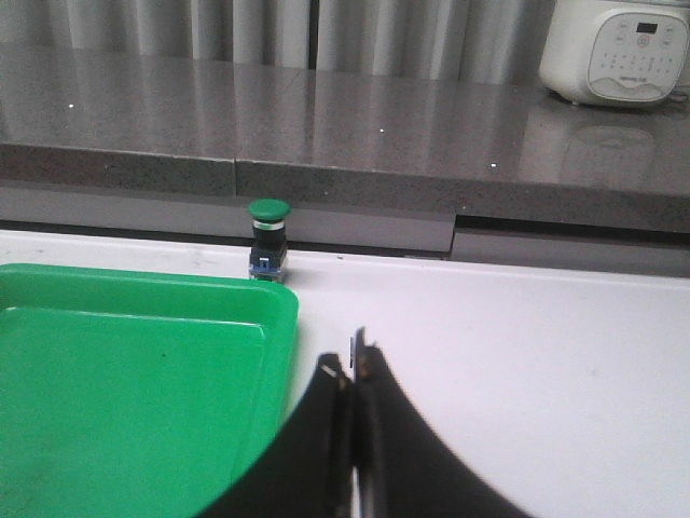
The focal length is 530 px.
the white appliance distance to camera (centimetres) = 83.3
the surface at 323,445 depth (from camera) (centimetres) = 7.7
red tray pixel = no red tray in view
